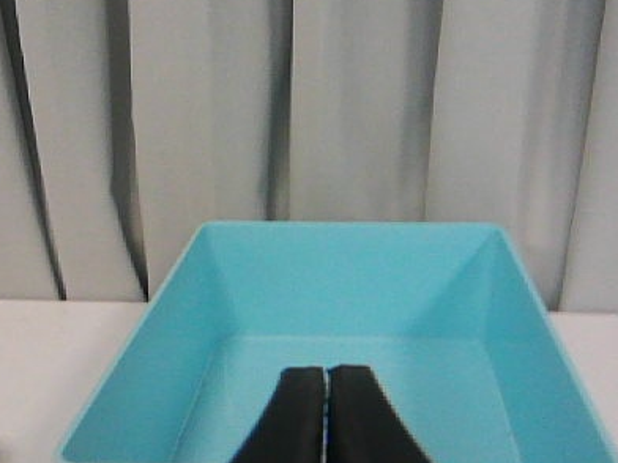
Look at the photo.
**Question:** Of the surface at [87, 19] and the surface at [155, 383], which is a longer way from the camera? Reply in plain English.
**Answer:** Measured from the camera, the farther of the surface at [87, 19] and the surface at [155, 383] is the surface at [87, 19].

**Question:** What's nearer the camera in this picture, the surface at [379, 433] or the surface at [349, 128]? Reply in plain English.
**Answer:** From the camera's viewpoint, the closer of the surface at [379, 433] and the surface at [349, 128] is the surface at [379, 433].

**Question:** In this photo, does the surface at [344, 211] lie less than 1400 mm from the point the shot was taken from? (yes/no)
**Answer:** Yes.

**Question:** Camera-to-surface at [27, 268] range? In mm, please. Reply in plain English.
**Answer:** The distance from the camera to the surface at [27, 268] is 699 mm.

